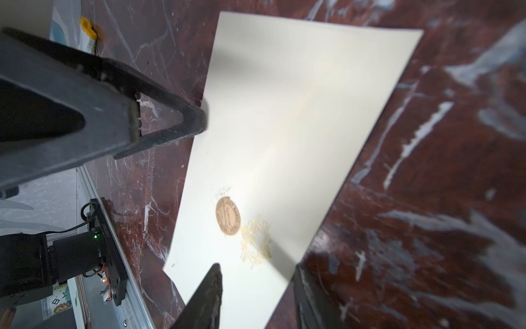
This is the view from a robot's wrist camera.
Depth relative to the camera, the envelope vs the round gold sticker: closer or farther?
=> Closer
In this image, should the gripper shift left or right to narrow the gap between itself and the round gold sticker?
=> Left
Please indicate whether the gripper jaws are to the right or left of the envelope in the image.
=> Left
